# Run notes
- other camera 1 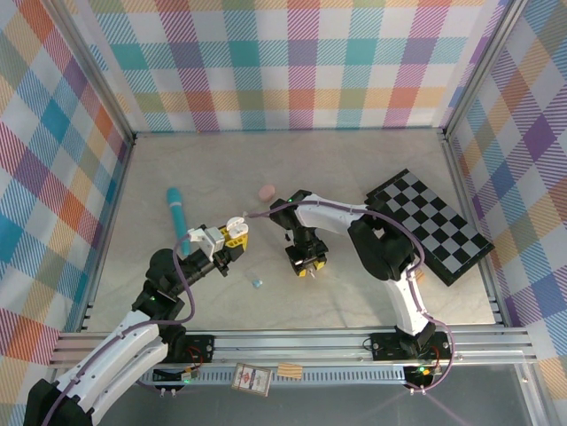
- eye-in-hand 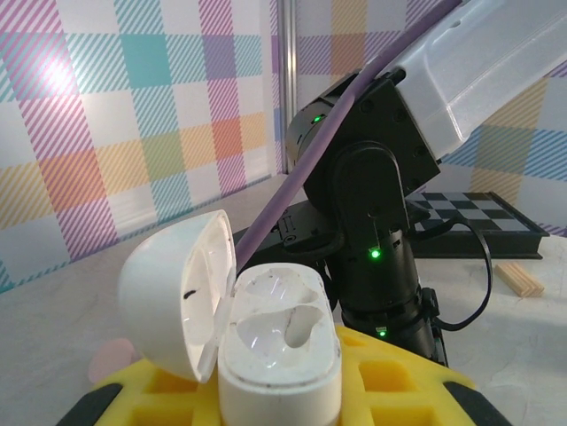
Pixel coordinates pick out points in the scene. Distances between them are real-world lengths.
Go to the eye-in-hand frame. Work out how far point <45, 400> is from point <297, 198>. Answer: 57.0 cm
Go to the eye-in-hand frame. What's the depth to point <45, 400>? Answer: 34.0 cm
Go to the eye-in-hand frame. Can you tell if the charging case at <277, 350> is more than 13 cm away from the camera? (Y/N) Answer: N
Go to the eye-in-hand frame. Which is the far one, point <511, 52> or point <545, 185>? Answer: point <545, 185>
